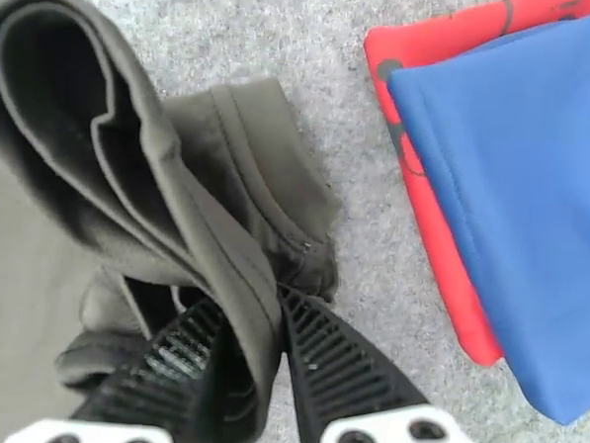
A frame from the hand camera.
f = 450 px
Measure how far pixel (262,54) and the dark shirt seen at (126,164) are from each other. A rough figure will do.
96 mm.

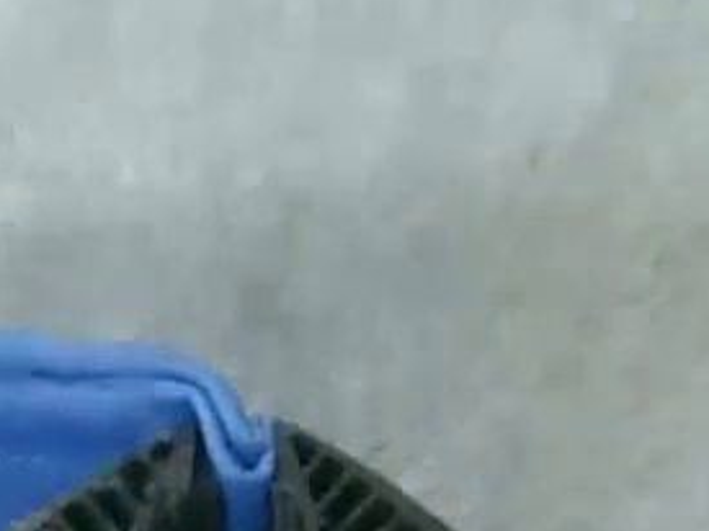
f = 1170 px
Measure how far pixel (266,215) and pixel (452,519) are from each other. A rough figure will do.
58 mm.

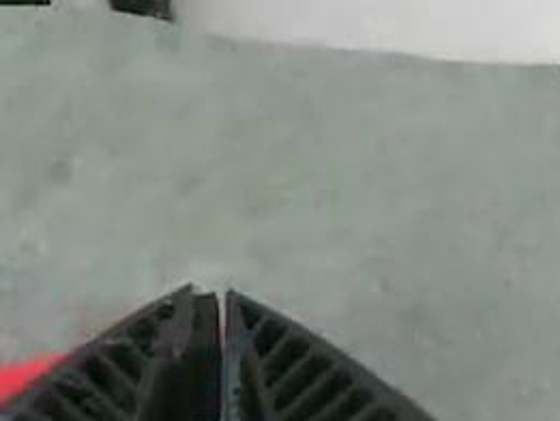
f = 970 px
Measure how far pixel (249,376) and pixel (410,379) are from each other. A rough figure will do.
330 mm.

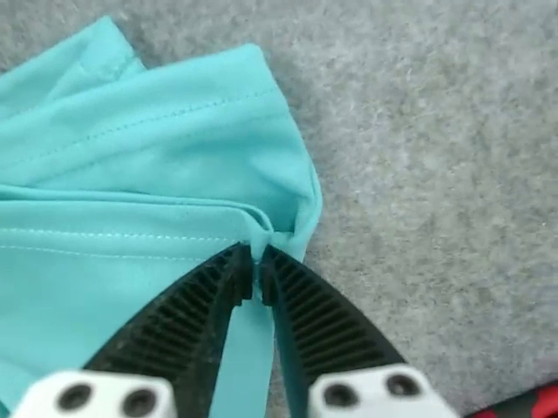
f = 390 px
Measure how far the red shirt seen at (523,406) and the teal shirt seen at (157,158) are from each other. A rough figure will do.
188 mm.

